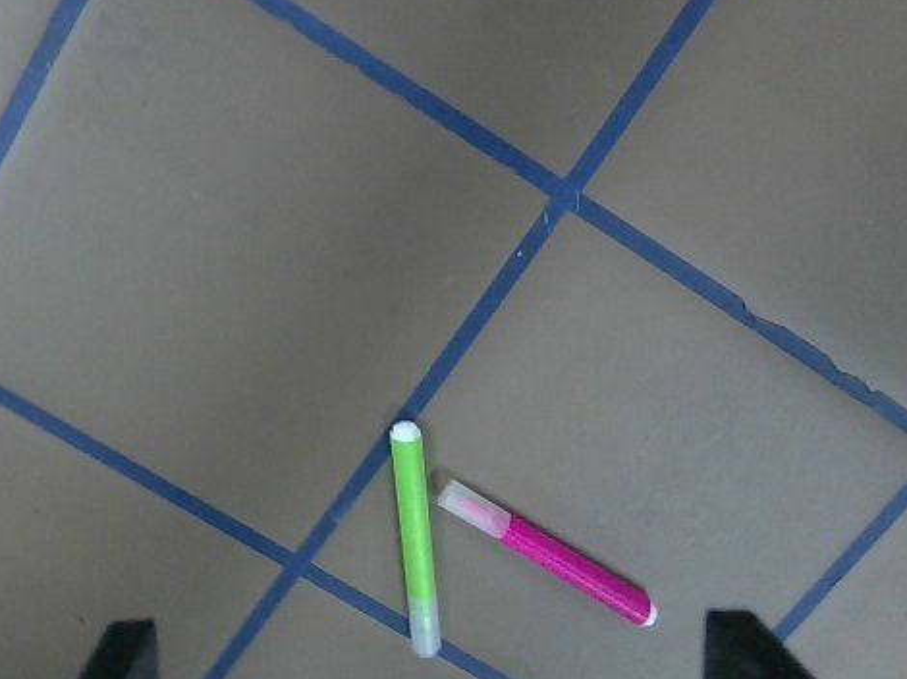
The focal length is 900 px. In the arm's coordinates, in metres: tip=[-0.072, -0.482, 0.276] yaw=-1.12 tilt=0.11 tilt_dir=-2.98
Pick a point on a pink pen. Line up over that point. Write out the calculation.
Pink pen: pixel (516, 533)
Spot straight below the gripper: (402, 305)
Offset right in the picture ≈ 0.057 m
Offset up in the picture ≈ -0.121 m
Picture right, in the arm's axes = (cos(yaw), sin(yaw)) = (cos(-1.12), sin(-1.12)) = (0.436, -0.900)
Picture up, in the arm's axes = (-sin(yaw), cos(yaw)) = (0.900, 0.436)
Move = offset right * picture right + offset up * picture up = 0.057 * (0.436, -0.900) + (-0.121) * (0.900, 0.436) = (-0.084, -0.104) m
Goal = tip + move = (-0.072, -0.482) + (-0.084, -0.104) = (-0.156, -0.586) m
Length of the move = sqrt((-0.084)^2 + (-0.104)^2) = 0.134 m
Lined up before the move (within 0.02 m)? 0.134 >= 0.02, so no
